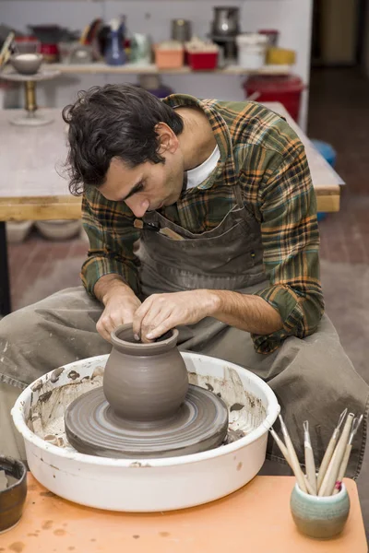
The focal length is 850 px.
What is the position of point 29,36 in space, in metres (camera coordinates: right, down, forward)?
(-1.16, -1.79, 6.31)

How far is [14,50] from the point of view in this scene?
5703 mm

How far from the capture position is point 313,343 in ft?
7.61

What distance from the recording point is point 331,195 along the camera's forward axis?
309 cm

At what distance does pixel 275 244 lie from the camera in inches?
93.9

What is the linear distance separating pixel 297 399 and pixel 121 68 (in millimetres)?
4380

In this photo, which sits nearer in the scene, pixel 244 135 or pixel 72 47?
pixel 244 135

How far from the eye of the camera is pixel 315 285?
2.39m

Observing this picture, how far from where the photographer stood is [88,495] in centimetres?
190

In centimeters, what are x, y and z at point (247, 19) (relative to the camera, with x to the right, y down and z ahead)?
(49, -200, 661)

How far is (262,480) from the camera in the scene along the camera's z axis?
6.60ft

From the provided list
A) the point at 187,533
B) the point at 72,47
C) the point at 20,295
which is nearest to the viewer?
the point at 187,533

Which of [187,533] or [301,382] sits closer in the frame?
[187,533]

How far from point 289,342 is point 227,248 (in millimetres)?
369

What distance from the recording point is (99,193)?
2.60 m

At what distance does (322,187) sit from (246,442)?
1391 millimetres

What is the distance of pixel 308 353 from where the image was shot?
89.0 inches

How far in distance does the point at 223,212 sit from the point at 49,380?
70 cm

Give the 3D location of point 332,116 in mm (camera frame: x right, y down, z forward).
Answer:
(1634, -1766, 9367)

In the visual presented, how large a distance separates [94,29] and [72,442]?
482cm

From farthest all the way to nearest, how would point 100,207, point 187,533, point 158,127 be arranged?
point 100,207, point 158,127, point 187,533

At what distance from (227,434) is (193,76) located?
497cm

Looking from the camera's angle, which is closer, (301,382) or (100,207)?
(301,382)
